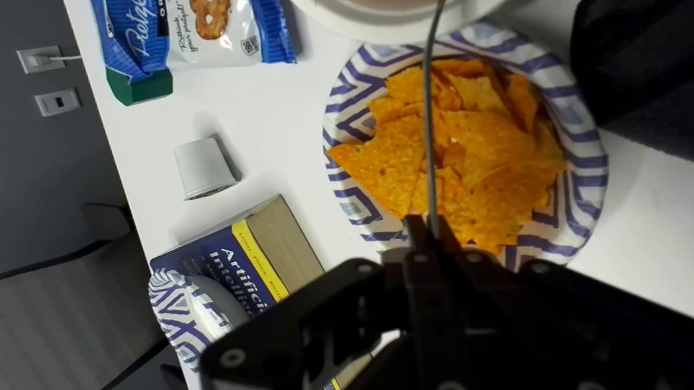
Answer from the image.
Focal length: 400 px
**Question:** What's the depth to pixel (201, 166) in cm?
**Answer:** 34.6 centimetres

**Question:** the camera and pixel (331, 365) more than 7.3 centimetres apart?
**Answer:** yep

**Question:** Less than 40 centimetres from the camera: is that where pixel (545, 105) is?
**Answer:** yep

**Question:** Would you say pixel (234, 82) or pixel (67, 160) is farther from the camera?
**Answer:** pixel (67, 160)

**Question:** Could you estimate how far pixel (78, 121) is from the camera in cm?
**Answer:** 137.9 centimetres

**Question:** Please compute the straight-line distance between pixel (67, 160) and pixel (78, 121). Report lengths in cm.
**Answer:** 14.5 centimetres

